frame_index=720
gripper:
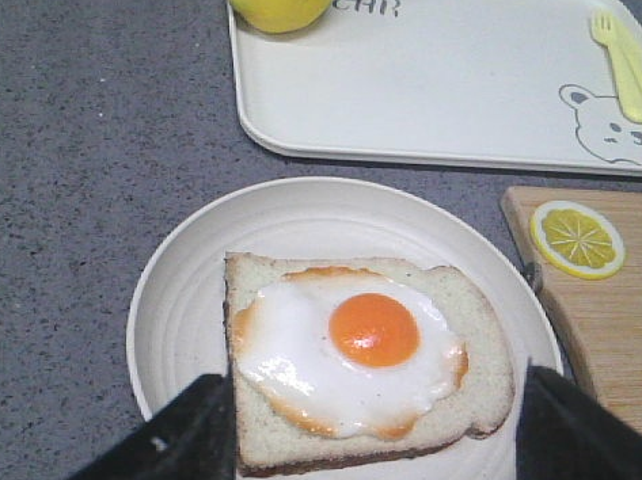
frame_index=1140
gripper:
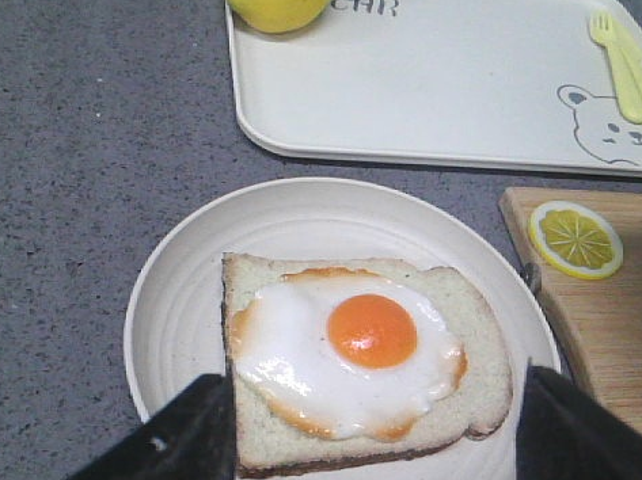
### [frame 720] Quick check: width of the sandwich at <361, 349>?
approximately 0.134 m

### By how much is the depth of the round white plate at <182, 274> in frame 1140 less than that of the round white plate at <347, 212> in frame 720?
0.050 m

